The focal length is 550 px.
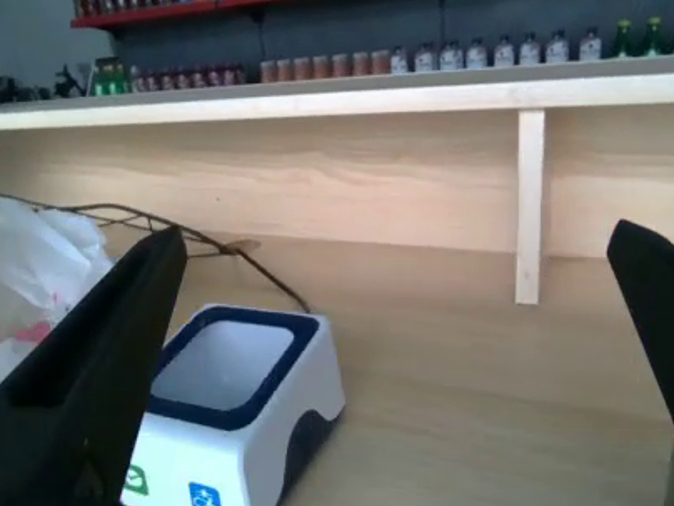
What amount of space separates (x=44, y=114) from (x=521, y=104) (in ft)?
1.735

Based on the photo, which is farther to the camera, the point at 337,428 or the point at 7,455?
the point at 337,428

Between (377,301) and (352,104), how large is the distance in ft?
0.561

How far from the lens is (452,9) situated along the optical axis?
6.015 ft

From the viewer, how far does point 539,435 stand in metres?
0.306

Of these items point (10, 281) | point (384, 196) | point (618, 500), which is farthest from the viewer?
point (384, 196)

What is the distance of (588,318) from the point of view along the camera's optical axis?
40.7 cm

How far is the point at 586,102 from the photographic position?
1.215 feet

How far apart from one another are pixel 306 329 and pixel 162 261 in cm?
20.6

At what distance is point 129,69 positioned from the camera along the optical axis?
91.88 inches

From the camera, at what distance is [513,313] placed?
432 mm

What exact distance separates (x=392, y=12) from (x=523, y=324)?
1752 mm

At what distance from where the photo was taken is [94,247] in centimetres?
42.6

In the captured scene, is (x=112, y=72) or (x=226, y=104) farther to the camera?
(x=112, y=72)

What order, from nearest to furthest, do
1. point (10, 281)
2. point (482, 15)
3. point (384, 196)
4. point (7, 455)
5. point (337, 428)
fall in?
point (7, 455) < point (337, 428) < point (10, 281) < point (384, 196) < point (482, 15)

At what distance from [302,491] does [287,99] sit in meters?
0.329

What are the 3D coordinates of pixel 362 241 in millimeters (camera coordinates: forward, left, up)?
(613, -29, 12)

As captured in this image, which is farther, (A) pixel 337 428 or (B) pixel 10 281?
(B) pixel 10 281

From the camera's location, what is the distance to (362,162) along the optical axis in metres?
0.578

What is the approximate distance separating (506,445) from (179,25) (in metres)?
2.303

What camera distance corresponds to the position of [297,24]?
6.829 feet

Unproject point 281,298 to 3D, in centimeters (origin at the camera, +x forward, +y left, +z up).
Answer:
(51.5, 5.2, -4.3)

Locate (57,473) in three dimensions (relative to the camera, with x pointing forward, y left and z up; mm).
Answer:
(68, 34, -27)
